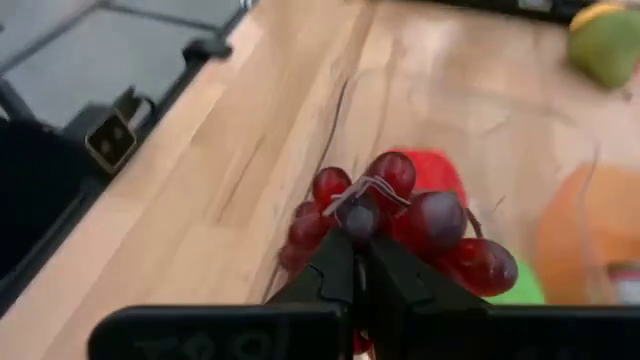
<question>Where along the depth axis is pixel (446,31), counting from the camera (mm)? Use a full sentence.</question>
<answer>Relative to the camera, pixel (446,31) sits at a depth of 461 mm.</answer>
<question>Where along the depth axis is pixel (249,208), counting from the camera (mm)? Use a full sentence.</question>
<answer>Relative to the camera, pixel (249,208) sits at a depth of 282 mm.</answer>
<question>Where along the depth axis is pixel (426,131), counting from the camera (mm)? Use a full sentence.</question>
<answer>Relative to the camera, pixel (426,131) sits at a depth of 346 mm.</answer>
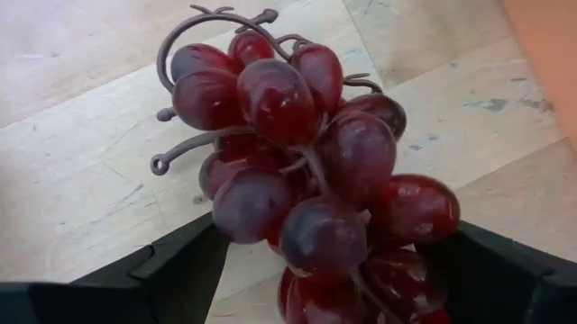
<question>Where along the depth axis is the grapes at (311,193), counting from the camera (mm)? Use a full sentence.</question>
<answer>Relative to the camera, the grapes at (311,193) sits at a depth of 73 mm.</answer>
<question>Where along the depth axis is pixel (59,32), counting from the camera (mm)? Use a full sentence.</question>
<answer>Relative to the camera, pixel (59,32) sits at a depth of 107 mm.</answer>
<question>Where along the depth axis is pixel (41,155), counting from the camera (mm)? Use a full sentence.</question>
<answer>Relative to the camera, pixel (41,155) sits at a depth of 104 mm.</answer>
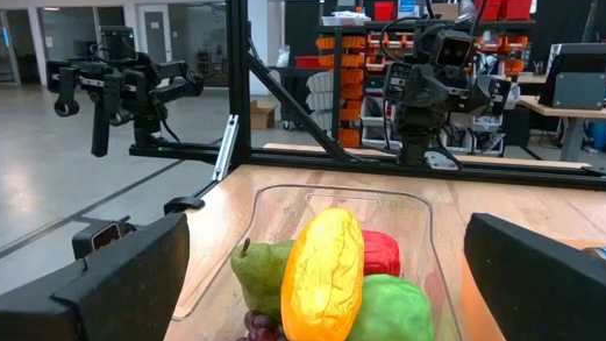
<question>Where along the depth axis is the mango at (321,277), counting from the camera (mm)? Use a full sentence.</question>
<answer>Relative to the camera, the mango at (321,277) sits at a depth of 231 mm.</answer>
<question>Where along the depth axis is pixel (368,41), counting from the camera (mm)? Use a full sentence.</question>
<answer>Relative to the camera, pixel (368,41) sits at a depth of 2520 mm.</answer>
<question>Where along the depth axis is pixel (368,286), counting from the camera (mm)? Use a full sentence.</question>
<answer>Relative to the camera, pixel (368,286) sits at a depth of 274 mm.</answer>
